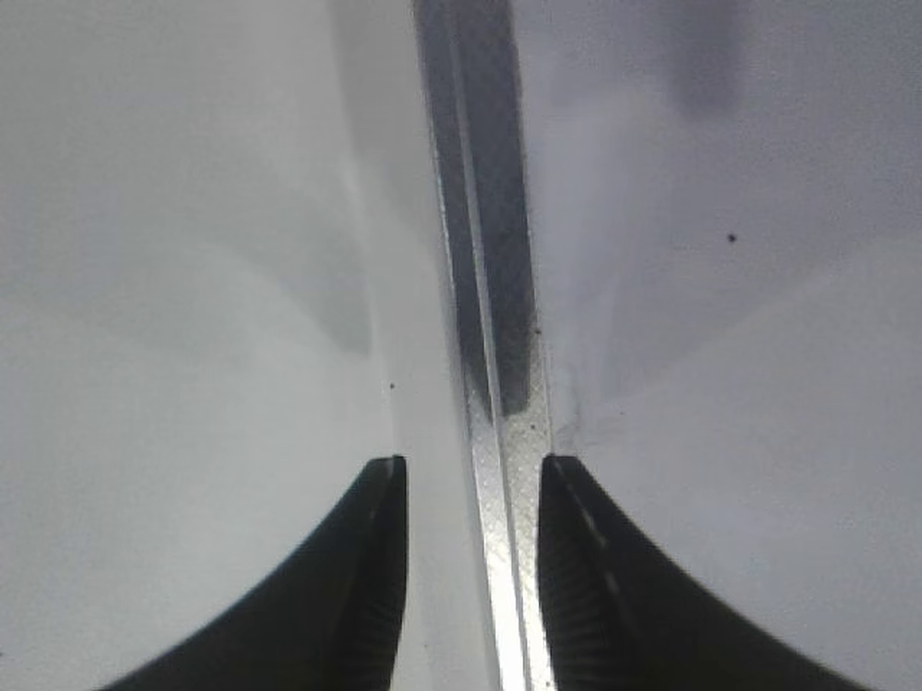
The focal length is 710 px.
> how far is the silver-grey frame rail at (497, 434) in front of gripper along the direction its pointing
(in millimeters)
Looks like 40 mm.
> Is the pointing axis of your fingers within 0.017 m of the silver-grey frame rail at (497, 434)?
Yes
